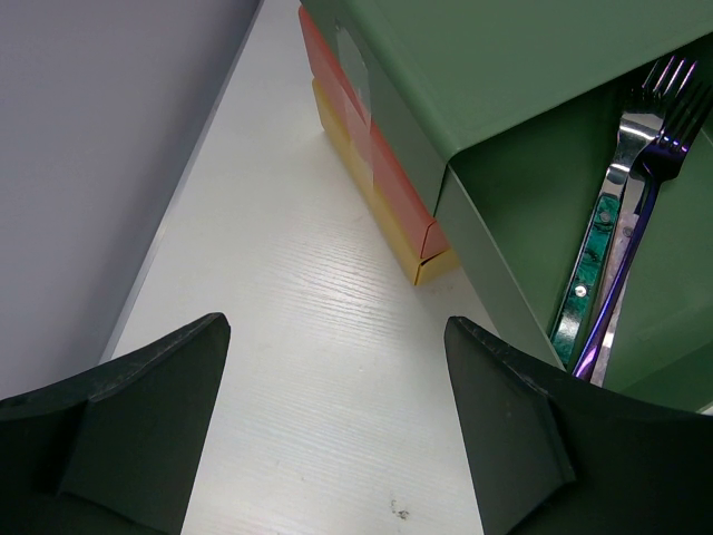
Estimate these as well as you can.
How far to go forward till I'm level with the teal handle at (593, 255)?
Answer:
~3.1 inches.
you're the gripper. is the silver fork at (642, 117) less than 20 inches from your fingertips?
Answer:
Yep.
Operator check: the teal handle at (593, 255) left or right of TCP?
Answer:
Right.
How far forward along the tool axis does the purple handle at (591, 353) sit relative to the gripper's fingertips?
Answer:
~1.2 inches.
